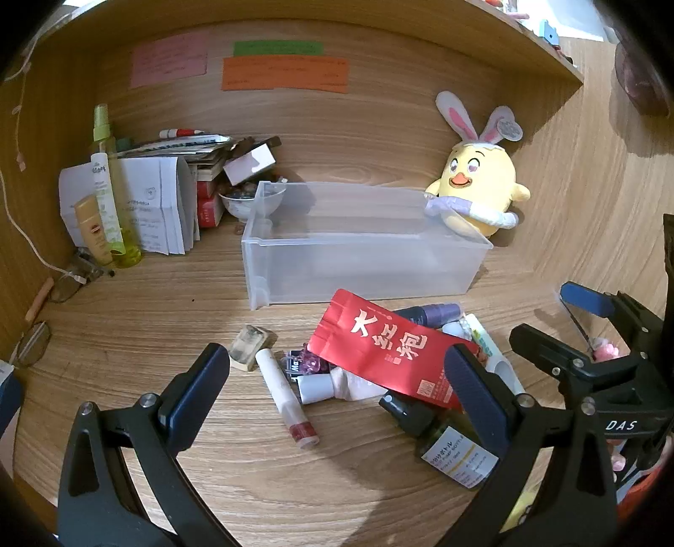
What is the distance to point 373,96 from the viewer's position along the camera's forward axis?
0.375 meters

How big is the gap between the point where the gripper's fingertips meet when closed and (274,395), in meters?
0.076

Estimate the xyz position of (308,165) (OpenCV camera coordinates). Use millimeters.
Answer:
(-51, -189, 432)

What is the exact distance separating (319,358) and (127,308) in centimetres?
22.2

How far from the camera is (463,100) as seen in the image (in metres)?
0.389

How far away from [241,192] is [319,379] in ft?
0.947

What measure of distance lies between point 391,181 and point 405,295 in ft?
0.944

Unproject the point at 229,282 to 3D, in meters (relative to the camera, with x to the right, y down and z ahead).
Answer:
(-0.122, 0.012, 0.277)

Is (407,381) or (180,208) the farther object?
(180,208)

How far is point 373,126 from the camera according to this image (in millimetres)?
409

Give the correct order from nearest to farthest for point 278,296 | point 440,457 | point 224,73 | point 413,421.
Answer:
1. point 440,457
2. point 413,421
3. point 278,296
4. point 224,73

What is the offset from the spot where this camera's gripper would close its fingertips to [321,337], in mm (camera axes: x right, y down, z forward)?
(-11, 13, 52)

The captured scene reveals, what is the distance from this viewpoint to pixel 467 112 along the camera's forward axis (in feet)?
1.327

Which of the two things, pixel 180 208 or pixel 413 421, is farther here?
pixel 180 208

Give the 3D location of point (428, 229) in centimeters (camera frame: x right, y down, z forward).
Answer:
(14.6, -6.7, 39.0)

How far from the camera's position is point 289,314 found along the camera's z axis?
0.248 m

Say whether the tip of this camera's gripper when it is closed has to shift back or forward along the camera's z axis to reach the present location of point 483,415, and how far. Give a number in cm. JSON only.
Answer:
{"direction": "back", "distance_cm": 6.6}

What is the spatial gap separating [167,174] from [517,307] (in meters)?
0.475

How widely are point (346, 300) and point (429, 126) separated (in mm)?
413

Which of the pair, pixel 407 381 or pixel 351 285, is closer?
pixel 407 381

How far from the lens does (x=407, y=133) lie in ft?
1.393

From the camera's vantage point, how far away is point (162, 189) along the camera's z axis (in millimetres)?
249

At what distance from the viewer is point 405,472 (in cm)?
13.2

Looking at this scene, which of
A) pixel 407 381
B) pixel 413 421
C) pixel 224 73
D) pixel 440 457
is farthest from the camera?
pixel 224 73

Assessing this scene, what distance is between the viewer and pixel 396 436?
15.6 centimetres

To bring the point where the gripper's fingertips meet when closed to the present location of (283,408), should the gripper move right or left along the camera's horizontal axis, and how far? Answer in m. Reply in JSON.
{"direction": "left", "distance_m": 0.036}

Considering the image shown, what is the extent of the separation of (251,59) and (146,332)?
418 mm
